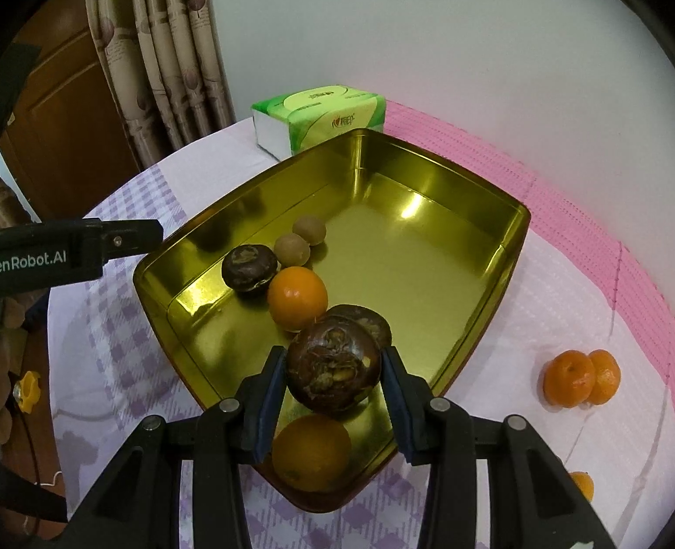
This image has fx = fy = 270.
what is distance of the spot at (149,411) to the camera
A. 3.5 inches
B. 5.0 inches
B.
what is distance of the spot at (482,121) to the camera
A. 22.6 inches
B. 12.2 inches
B.
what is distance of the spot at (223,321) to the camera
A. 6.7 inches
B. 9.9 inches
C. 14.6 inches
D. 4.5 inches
A.
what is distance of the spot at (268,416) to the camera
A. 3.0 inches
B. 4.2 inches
A.
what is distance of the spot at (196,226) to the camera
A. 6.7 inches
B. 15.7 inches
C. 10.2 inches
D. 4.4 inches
A.
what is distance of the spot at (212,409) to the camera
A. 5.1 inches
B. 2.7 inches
B.
